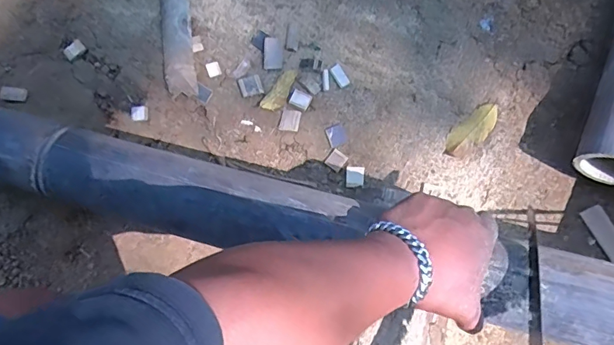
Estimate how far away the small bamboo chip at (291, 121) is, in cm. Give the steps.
Edges: (292, 109), (287, 131)
Physical size ≈ 3.2 cm
Size in the image = sqrt((292 - 287)^2 + (131 - 109)^2) = 23 px
Focal length ≈ 460 px
Depth = focal length * physical size / size in the image = 460 * 3.2 / 23 = 64.0 cm
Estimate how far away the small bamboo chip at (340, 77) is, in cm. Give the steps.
Edges: (333, 65), (346, 86)
Physical size ≈ 3.7 cm
Size in the image = sqrt((346 - 333)^2 + (86 - 65)^2) = 25 px
Depth = focal length * physical size / size in the image = 460 * 3.7 / 25 = 68.1 cm
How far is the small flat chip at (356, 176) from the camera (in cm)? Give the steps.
Edges: (354, 166), (354, 187)
Physical size ≈ 3.0 cm
Size in the image = 187 - 166 = 21 px
Depth = focal length * physical size / size in the image = 460 * 3.0 / 21 = 65.7 cm
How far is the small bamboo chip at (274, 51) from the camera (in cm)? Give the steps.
Edges: (272, 37), (272, 69)
Physical size ≈ 5.0 cm
Size in the image = 69 - 37 = 32 px
Depth = focal length * physical size / size in the image = 460 * 5.0 / 32 = 71.9 cm
